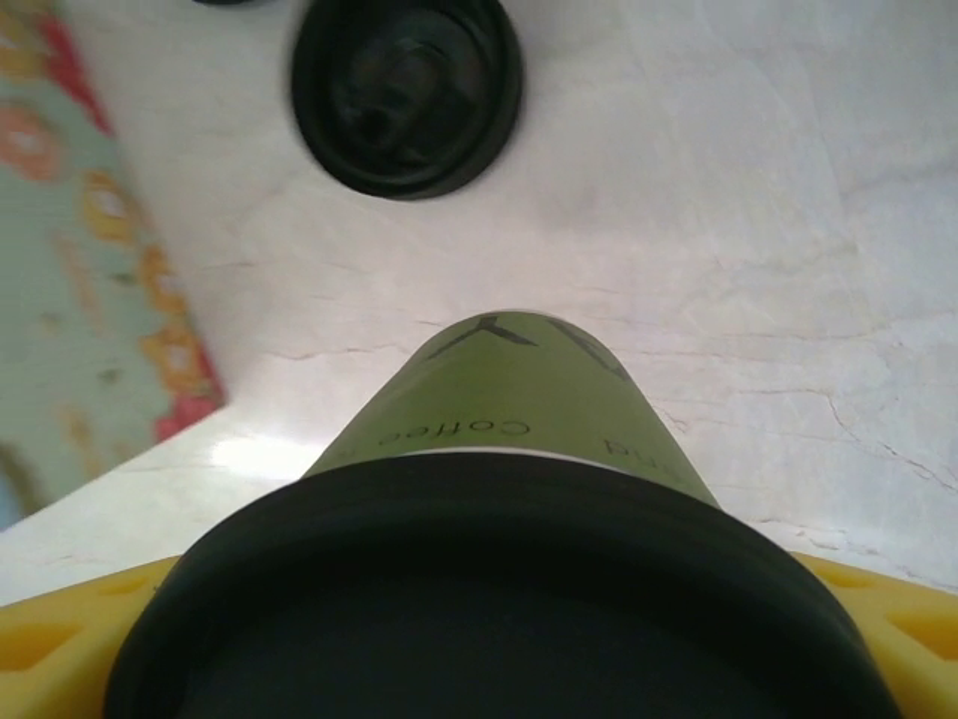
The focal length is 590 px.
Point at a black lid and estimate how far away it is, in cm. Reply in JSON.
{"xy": [407, 86], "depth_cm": 22.9}
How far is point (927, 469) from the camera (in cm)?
26.6
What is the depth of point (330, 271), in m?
0.285
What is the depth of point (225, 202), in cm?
28.4
